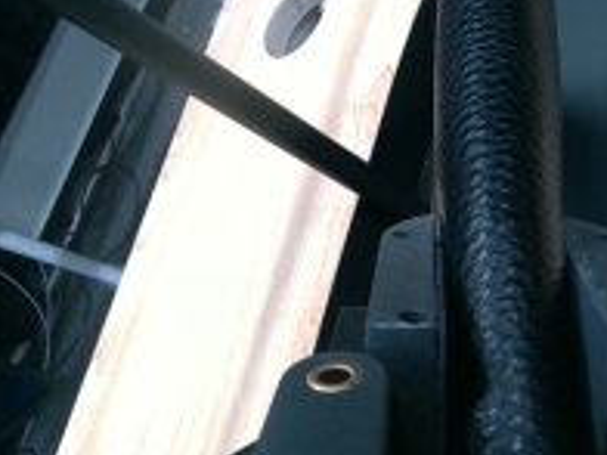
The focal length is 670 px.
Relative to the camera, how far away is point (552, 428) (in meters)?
0.079

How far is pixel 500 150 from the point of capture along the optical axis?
3.93 inches

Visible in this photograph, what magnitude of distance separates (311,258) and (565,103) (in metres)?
0.133

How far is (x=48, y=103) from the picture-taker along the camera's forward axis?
1564mm

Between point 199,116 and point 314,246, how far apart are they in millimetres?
158

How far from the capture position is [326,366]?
0.075 metres

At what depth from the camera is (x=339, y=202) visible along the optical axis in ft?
1.030

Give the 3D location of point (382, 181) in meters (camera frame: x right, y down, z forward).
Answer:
(0.030, -0.017, 0.246)

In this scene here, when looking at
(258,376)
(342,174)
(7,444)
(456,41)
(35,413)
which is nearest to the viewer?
(456,41)

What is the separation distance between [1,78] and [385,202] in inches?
65.02

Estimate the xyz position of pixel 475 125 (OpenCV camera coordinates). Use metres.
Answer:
(0.028, -0.016, 0.105)

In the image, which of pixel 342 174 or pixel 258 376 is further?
pixel 258 376

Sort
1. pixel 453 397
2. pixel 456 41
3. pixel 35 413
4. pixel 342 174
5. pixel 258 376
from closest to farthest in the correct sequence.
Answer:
1. pixel 453 397
2. pixel 456 41
3. pixel 342 174
4. pixel 258 376
5. pixel 35 413

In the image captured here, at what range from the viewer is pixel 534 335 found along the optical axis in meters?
0.084

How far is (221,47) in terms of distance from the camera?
0.450m

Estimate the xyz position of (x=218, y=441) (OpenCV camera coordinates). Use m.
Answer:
(-0.037, 0.096, 0.313)

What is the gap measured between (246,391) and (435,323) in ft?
0.808

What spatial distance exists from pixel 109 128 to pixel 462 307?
183.9 centimetres

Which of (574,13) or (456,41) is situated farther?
(574,13)

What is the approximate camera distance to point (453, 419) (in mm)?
84

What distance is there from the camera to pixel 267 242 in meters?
0.340

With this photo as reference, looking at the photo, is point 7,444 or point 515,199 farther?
point 7,444

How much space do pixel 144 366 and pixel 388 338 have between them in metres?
0.320
